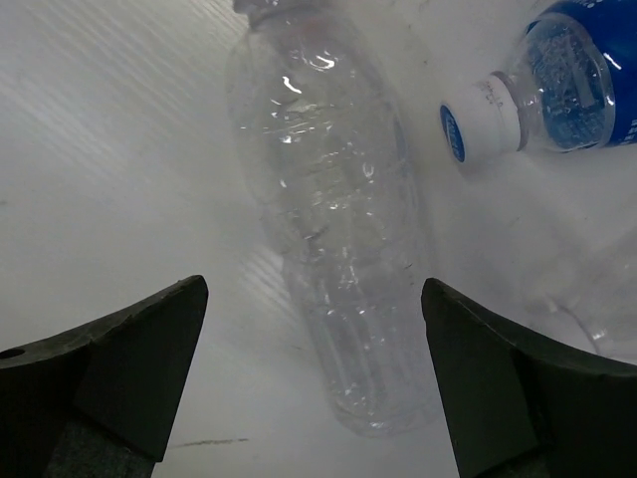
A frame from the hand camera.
If the gripper's shell got scuffed by the bottle @ (562,97), which side, right or left in the camera's view, would the scuff most likely be on?
Answer:
right
Would lifting the bottle @ (562,97) straight up in the picture leave it on the right side of the image?
Answer:
yes
